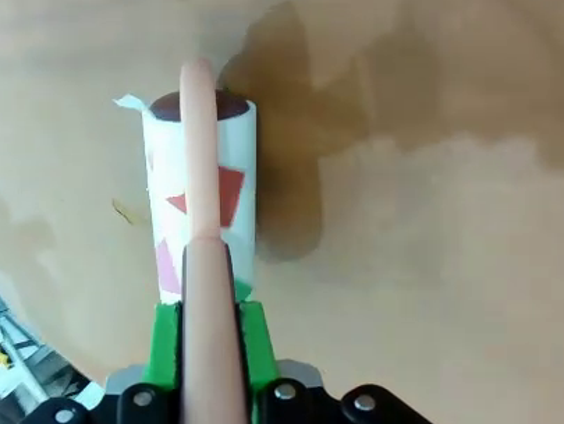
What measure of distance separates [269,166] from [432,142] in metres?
0.08

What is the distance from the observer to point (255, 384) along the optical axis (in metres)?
0.12

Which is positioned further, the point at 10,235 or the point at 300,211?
the point at 10,235

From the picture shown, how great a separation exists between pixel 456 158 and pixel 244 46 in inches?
3.87

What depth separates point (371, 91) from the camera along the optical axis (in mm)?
182

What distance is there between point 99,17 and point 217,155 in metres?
0.14

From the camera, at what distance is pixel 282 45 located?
0.635 ft

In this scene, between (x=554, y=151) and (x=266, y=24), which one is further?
(x=266, y=24)

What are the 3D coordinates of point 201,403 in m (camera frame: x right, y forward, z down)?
(-0.018, 0.112, 0.046)

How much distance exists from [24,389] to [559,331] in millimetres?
2277

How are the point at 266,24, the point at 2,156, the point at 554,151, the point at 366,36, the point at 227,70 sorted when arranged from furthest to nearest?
the point at 2,156 → the point at 227,70 → the point at 266,24 → the point at 366,36 → the point at 554,151

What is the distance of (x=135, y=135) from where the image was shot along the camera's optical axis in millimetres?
287

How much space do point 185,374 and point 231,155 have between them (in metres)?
0.09

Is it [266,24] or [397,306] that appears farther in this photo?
[397,306]

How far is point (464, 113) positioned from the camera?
0.16m

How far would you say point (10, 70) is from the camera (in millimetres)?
345

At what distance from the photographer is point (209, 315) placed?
13.8 cm

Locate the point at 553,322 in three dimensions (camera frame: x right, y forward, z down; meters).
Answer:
(0.112, 0.182, 0.044)

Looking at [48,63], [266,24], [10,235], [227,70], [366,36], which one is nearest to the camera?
[366,36]

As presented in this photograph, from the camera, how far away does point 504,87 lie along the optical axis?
150mm

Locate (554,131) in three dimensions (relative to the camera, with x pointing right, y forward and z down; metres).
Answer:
(0.089, 0.146, -0.026)

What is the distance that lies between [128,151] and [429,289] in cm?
19.5

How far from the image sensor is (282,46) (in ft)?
0.64
